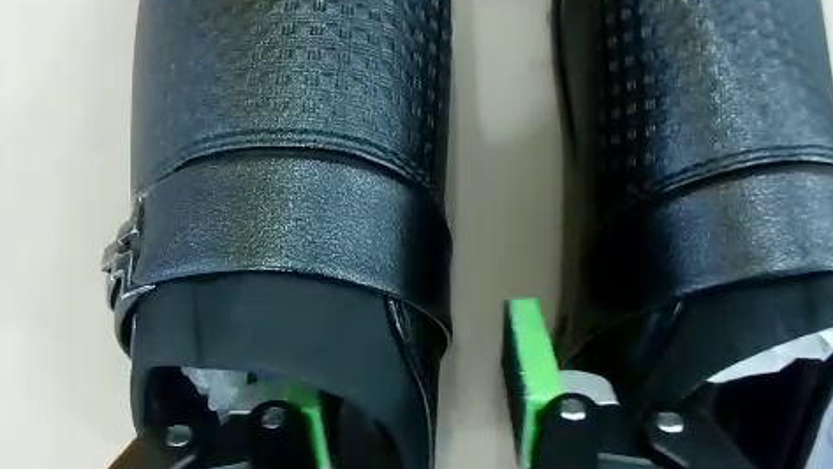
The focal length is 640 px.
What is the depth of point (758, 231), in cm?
11.6
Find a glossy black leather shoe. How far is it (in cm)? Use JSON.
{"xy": [286, 245], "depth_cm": 10.9}
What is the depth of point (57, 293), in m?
0.202
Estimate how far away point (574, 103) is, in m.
0.170
